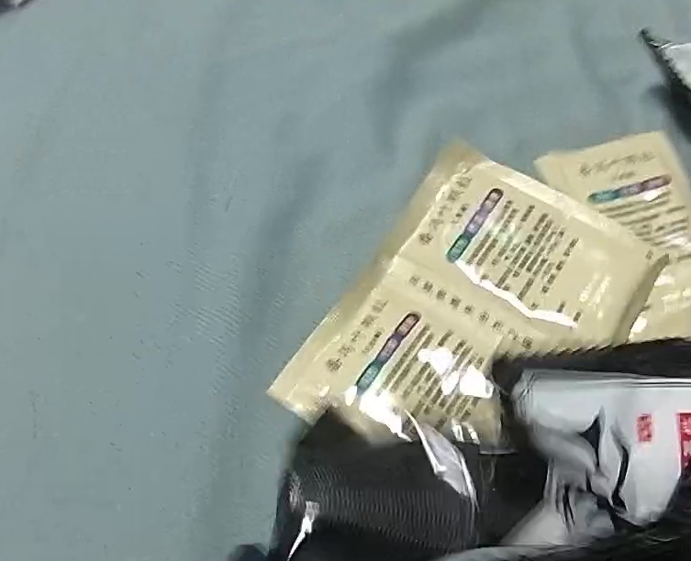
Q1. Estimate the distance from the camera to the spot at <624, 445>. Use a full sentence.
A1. From the viewpoint of this photo, the spot at <624, 445> is 9.6cm away.

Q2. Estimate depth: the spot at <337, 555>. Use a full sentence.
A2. The camera sees the spot at <337, 555> at a depth of 9.9cm.

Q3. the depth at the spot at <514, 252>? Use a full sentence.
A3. Measured from the camera, the spot at <514, 252> is 15.5cm away.

